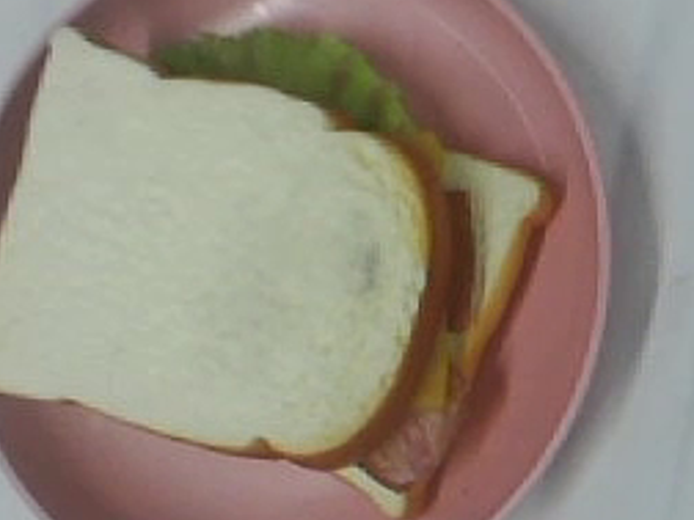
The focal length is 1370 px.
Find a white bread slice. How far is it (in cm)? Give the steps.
Location: (213, 262)
Edges: (174, 435), (272, 91)
Size in pixels = sqrt((272 - 174)^2 + (435 - 91)^2) = 358 px
Real size ≈ 10.0 cm
Depth = focal length * real size / size in pixels = 1370 * 10.0 / 358 = 38.3 cm
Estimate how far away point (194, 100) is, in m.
0.391
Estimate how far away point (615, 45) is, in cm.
42.5
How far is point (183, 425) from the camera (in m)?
0.384
